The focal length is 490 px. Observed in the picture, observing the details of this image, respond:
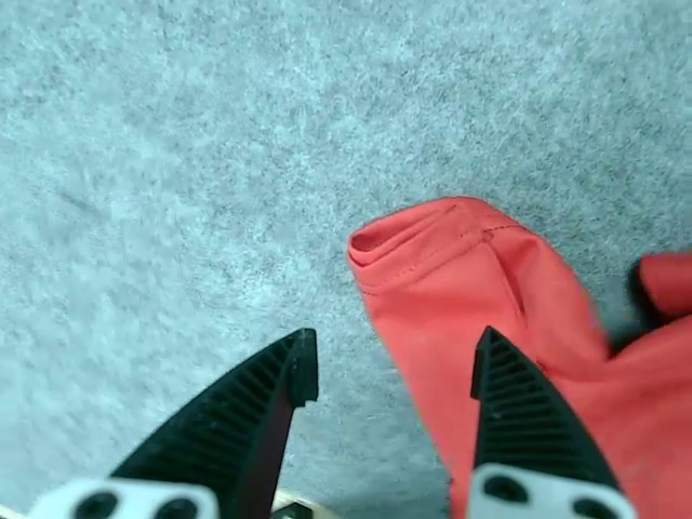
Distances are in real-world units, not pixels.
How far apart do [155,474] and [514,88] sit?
0.181 metres

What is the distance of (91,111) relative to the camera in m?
0.197

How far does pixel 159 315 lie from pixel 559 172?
18.6cm

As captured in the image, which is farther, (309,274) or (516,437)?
(309,274)

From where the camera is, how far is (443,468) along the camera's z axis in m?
0.255

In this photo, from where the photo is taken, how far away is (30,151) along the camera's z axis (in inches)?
7.99

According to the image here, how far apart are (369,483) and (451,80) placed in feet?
0.662

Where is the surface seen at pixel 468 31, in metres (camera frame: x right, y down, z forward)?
(0.051, -0.084, 0.186)

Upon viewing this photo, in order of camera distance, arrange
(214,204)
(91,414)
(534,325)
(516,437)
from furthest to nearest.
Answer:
(91,414) > (214,204) > (534,325) > (516,437)

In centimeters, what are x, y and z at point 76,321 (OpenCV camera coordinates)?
(-11.9, 3.1, 22.9)

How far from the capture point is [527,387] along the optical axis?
0.325ft

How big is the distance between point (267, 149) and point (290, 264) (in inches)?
2.00

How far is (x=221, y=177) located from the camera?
206 millimetres

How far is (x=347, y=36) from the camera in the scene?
18.7 centimetres

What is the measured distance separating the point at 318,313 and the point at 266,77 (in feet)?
0.339

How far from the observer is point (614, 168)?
20.3cm

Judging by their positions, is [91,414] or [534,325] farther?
[91,414]

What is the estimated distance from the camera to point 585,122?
19.7 centimetres

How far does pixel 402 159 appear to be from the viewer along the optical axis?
202 mm

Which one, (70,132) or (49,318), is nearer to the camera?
(70,132)

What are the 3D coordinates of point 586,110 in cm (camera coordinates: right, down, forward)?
(10.0, -5.7, 19.5)

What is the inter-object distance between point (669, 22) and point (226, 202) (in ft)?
0.610

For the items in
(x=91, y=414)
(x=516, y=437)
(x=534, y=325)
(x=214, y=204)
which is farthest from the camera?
(x=91, y=414)
